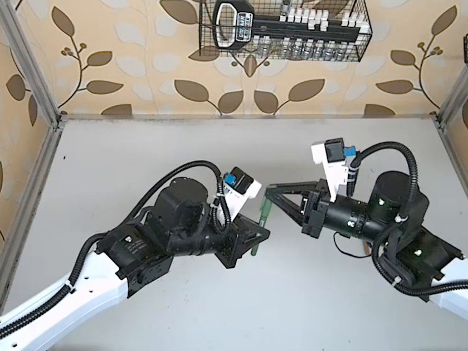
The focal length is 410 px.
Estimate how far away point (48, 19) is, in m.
1.017
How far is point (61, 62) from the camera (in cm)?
111.2
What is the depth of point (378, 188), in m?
0.555
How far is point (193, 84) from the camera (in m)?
1.168
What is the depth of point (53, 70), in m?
1.149
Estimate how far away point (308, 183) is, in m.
0.652
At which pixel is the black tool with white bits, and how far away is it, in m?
(236, 26), 0.852 m
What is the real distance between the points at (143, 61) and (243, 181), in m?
0.624
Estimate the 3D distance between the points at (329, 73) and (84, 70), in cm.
68.1
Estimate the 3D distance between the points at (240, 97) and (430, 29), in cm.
52.4
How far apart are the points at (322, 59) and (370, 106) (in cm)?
39.1
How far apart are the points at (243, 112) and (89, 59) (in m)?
0.466
